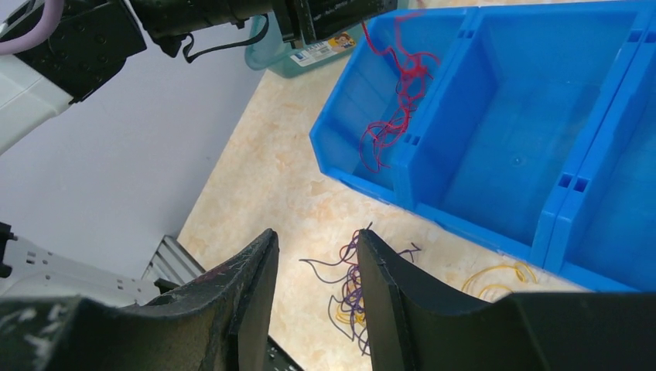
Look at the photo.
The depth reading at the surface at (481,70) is 0.40 meters.
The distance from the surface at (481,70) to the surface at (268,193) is 0.41 meters.
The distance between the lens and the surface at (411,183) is 0.37 meters.
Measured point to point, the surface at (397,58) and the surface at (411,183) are 0.24 meters apart.
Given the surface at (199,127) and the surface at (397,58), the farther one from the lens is the surface at (199,127).
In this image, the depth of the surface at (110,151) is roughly 0.67 meters.
